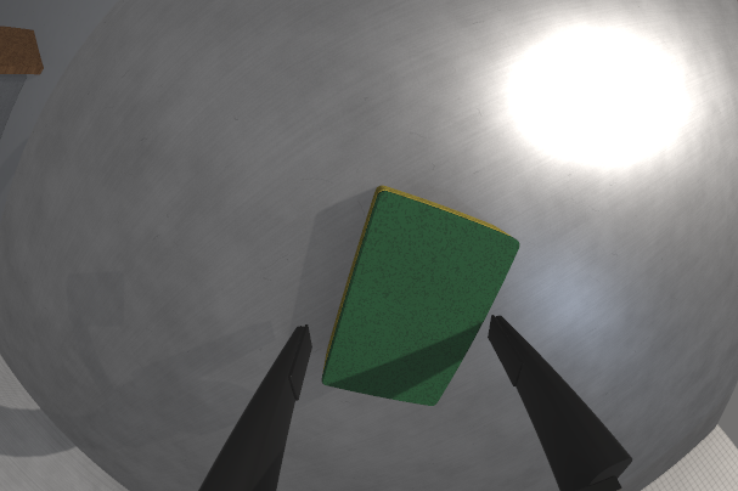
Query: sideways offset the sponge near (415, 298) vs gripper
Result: 5 millimetres to the right.
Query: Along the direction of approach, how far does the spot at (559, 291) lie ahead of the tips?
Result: 29 millimetres.
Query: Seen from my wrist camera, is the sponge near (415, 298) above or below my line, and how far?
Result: 20 millimetres up.
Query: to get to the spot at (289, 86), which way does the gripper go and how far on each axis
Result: 54 millimetres to the left, 121 millimetres up, 29 millimetres forward.
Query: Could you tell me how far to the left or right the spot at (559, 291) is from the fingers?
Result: 108 millimetres to the right.
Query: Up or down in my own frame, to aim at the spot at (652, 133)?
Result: Up.
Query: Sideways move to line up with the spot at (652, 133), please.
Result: 176 millimetres to the right.
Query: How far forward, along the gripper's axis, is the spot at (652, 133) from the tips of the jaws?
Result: 32 millimetres.
